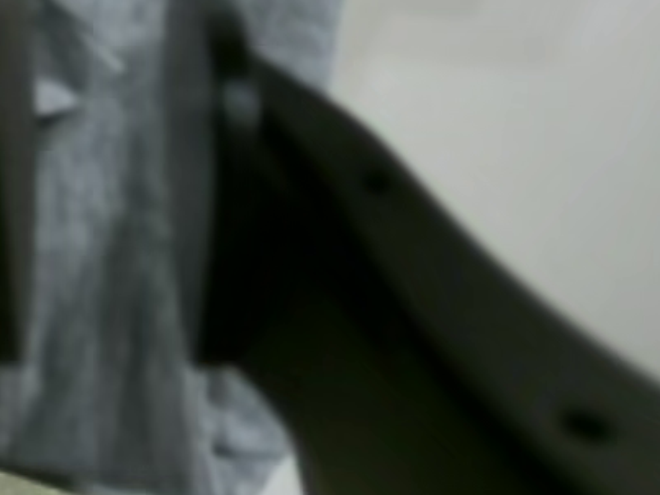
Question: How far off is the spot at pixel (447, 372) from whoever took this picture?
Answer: 6.7 cm.

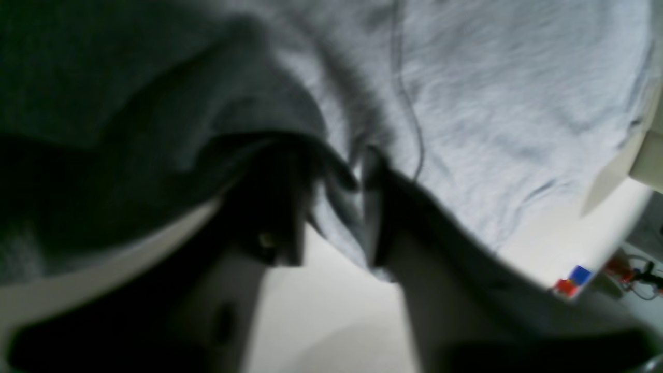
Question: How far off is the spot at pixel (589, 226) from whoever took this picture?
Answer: 57.5 cm.

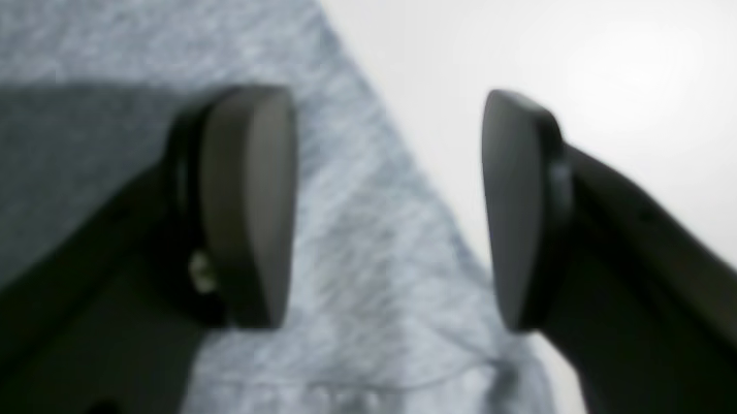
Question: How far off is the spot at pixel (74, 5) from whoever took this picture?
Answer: 13.8 cm.

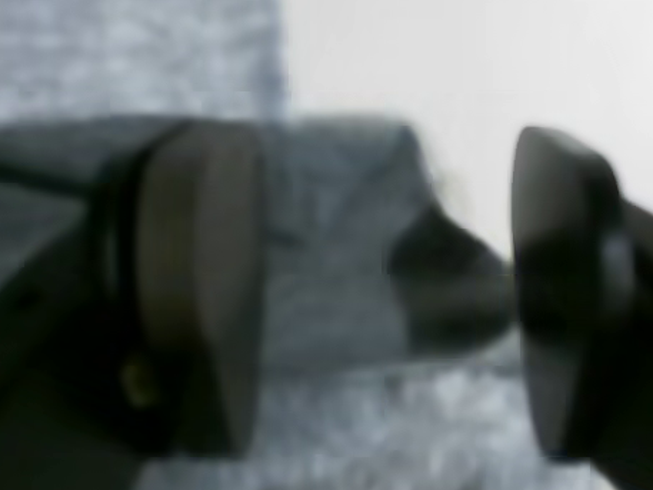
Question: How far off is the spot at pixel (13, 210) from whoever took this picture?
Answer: 12.0 cm.

